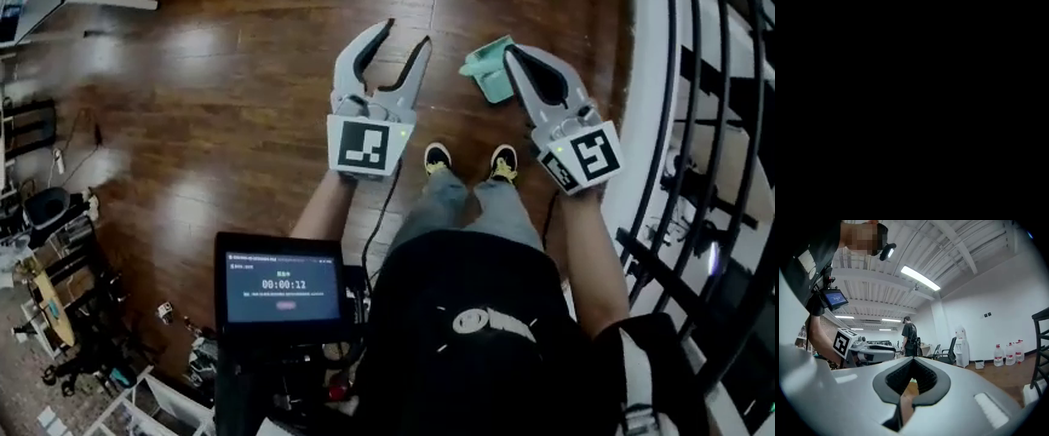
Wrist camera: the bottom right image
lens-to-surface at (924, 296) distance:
2.3 metres
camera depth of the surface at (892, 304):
3.1 metres
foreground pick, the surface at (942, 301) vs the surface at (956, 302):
The surface at (956, 302)
